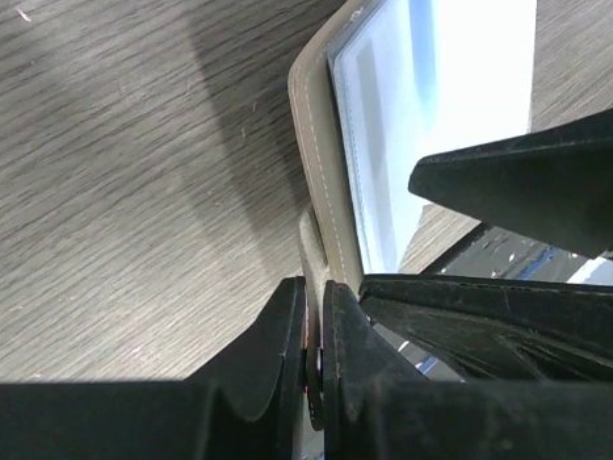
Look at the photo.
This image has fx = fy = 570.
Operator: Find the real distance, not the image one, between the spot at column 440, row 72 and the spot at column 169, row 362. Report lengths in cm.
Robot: 14.1 cm
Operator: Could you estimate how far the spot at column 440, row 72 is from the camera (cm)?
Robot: 20.1 cm
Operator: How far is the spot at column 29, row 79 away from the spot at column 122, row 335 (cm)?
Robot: 8.5 cm
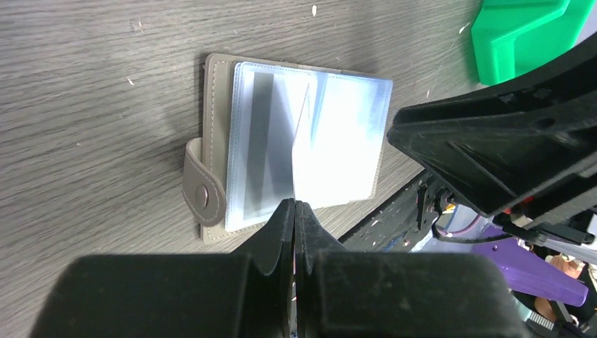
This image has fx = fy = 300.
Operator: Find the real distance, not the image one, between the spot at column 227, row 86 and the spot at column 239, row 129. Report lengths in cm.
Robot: 2.3 cm
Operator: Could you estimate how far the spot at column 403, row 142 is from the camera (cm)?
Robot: 19.5 cm
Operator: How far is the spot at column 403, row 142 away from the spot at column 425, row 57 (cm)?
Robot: 14.4 cm
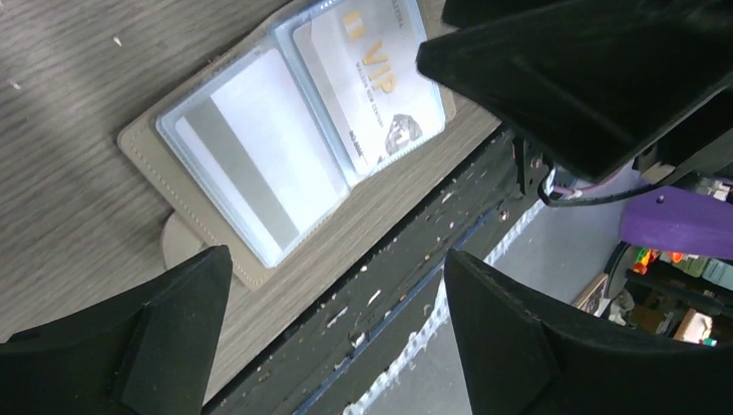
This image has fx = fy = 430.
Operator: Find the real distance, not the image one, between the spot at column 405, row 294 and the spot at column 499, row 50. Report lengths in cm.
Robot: 22.0 cm
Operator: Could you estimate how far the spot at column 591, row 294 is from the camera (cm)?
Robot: 68.8 cm
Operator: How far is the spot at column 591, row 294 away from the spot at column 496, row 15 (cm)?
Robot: 62.7 cm
